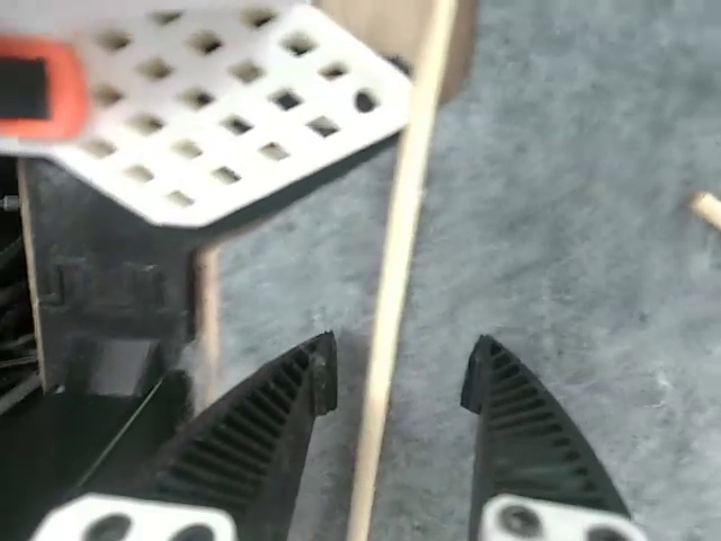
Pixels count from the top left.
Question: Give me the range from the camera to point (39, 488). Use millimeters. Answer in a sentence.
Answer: The camera sees point (39, 488) at a depth of 90 millimeters.

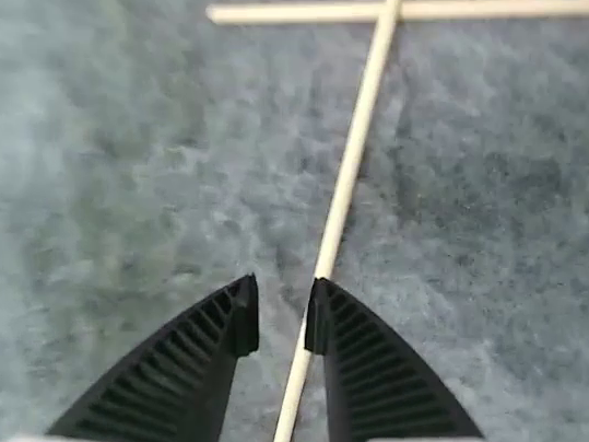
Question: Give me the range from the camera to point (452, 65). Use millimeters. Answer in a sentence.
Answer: The camera sees point (452, 65) at a depth of 165 millimeters.

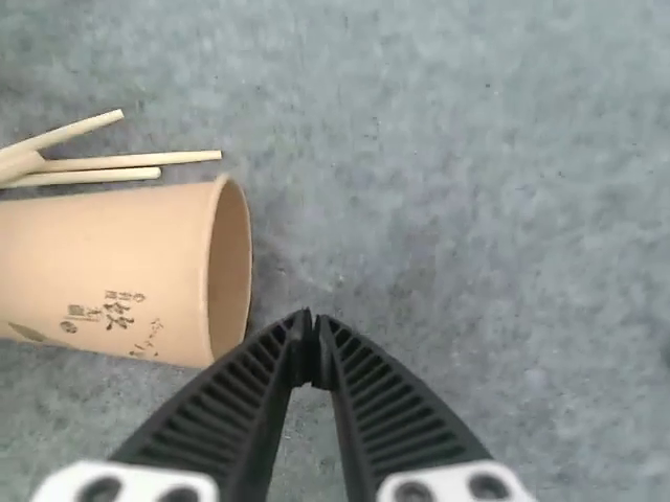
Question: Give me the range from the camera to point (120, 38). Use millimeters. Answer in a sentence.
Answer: The camera sees point (120, 38) at a depth of 270 millimeters.

